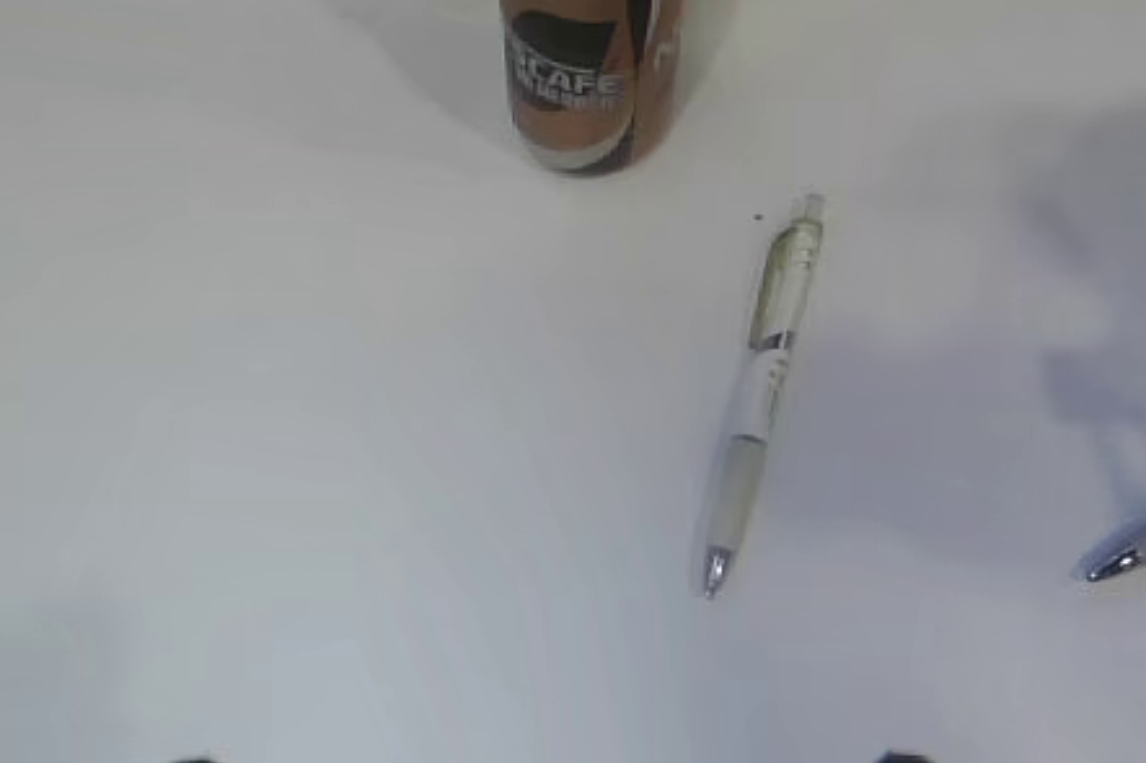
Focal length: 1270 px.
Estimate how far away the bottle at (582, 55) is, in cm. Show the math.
Real size: about 5.3 cm
Edge pixels: (508, 55), (676, 55)
Size in the image = 676 - 508 = 168 px
Depth = focal length * real size / size in the image = 1270 * 5.3 / 168 = 40.1 cm
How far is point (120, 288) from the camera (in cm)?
44.9
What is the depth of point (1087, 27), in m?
0.462
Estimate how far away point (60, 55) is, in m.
0.475
